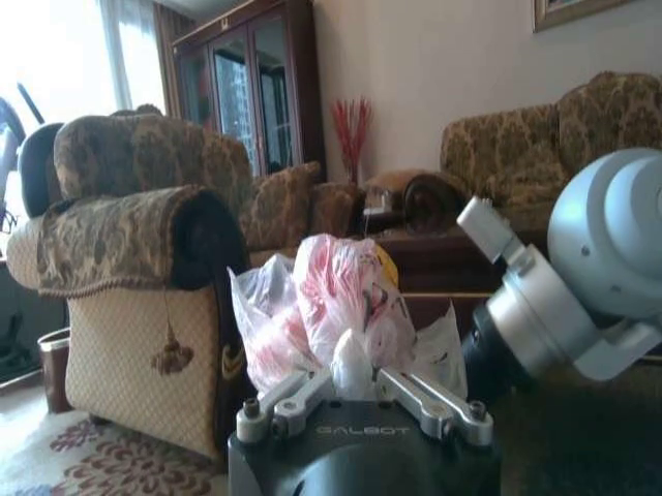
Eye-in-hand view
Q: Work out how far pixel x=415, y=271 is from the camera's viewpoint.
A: 2.8 ft
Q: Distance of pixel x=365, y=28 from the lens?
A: 9.5 ft
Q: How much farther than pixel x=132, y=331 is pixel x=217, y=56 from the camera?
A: 7.2 ft
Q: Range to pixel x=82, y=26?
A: 10.0 ft
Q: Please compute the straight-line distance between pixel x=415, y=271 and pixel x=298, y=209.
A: 3.0 ft
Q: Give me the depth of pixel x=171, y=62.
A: 11.8 ft
